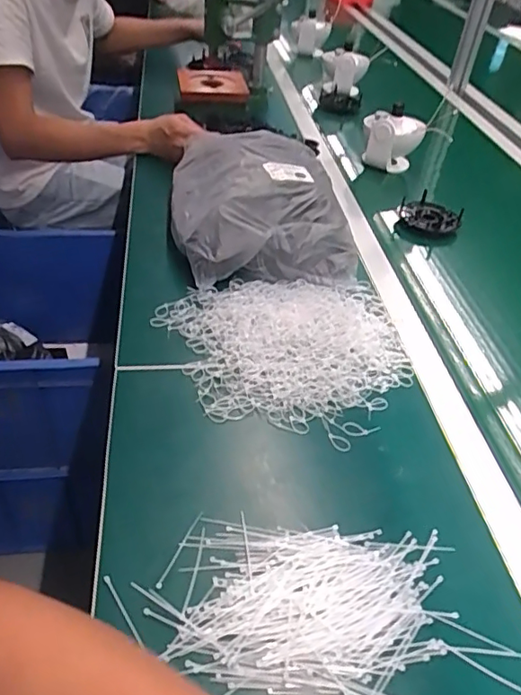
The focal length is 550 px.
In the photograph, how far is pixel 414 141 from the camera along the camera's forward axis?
1109 mm

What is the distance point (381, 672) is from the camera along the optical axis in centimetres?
40.0

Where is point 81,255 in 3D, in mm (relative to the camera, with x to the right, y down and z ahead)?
(-396, -202, 1218)

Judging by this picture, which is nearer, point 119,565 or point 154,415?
point 119,565

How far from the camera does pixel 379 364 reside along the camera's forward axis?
653 millimetres

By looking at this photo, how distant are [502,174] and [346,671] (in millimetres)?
927

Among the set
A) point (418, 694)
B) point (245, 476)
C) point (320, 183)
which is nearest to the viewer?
point (418, 694)

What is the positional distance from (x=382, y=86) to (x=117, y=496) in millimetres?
1348

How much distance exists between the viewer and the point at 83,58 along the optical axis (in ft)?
4.188

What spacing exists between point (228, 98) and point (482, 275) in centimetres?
76.1

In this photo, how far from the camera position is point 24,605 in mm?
333

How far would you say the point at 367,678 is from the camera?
396mm

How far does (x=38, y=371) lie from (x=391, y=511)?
61.0 cm

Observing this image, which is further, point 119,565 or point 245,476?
point 245,476

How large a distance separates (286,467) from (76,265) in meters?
0.868

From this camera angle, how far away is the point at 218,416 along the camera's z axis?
583 millimetres

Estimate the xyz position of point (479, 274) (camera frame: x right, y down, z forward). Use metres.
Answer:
(0.323, -0.107, 0.832)

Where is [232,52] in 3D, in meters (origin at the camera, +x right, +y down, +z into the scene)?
(-0.080, -0.818, 1.566)

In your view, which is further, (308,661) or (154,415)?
(154,415)

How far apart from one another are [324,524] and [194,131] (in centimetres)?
80.2

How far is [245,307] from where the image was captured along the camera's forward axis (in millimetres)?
706

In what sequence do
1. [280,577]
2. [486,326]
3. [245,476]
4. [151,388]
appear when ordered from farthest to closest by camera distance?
1. [486,326]
2. [151,388]
3. [245,476]
4. [280,577]

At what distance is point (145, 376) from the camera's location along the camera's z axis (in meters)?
0.624
